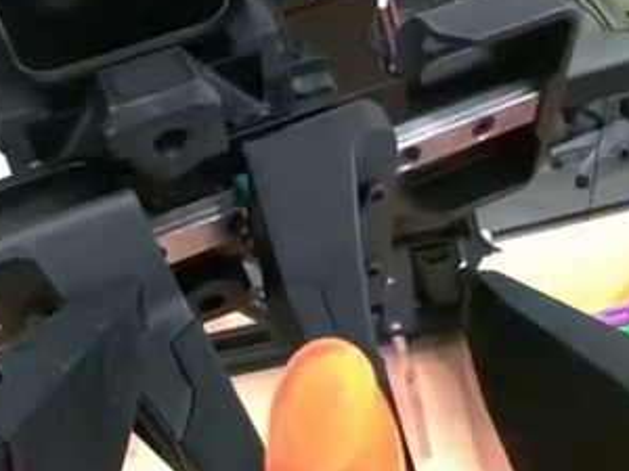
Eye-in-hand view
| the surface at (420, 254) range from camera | 67.6 cm |
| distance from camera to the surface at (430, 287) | 68.2 cm |
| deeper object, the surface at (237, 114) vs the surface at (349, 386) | The surface at (237, 114) |
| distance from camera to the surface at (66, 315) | 8.7 cm |
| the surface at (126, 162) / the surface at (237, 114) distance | 2.4 cm |
